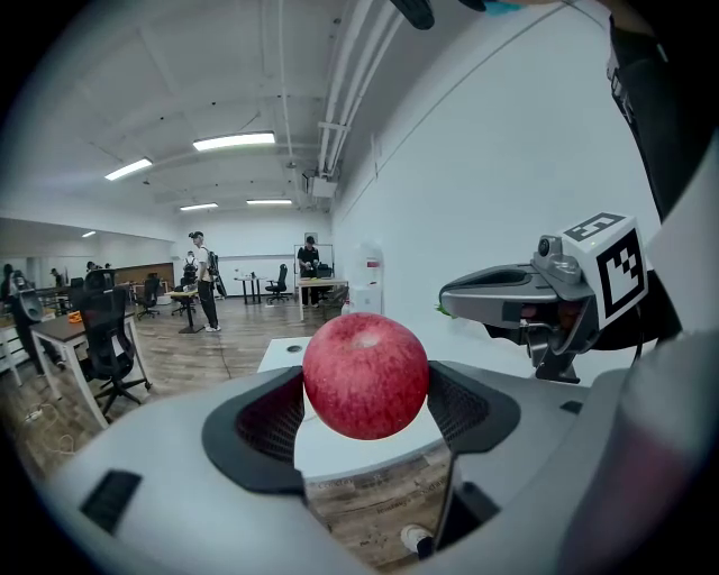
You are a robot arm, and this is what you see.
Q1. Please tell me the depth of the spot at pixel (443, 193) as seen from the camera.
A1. The depth is 0.92 meters.

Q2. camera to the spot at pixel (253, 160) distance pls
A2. 2.99 meters, roughly.

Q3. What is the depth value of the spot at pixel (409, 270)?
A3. 1.36 meters from the camera.

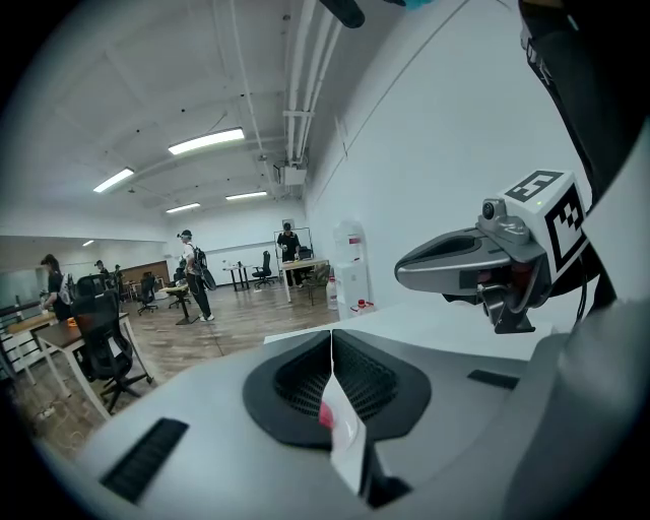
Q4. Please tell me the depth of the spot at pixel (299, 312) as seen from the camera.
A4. The depth is 2.69 meters.

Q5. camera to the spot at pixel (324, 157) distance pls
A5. 2.47 meters, roughly.

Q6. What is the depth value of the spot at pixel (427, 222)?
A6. 0.83 meters from the camera.

